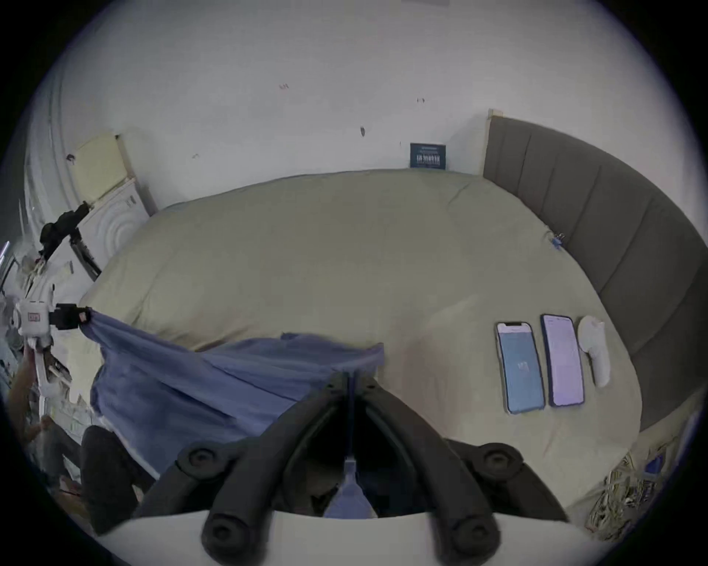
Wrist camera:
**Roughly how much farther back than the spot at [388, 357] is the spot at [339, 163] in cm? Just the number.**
64.4

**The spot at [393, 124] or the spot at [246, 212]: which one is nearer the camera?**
spot at [246, 212]

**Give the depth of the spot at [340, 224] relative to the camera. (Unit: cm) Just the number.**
51.4

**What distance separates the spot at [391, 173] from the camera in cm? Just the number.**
82.5

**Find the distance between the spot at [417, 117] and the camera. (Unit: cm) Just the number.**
72.5

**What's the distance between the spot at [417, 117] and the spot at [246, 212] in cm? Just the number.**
83.6

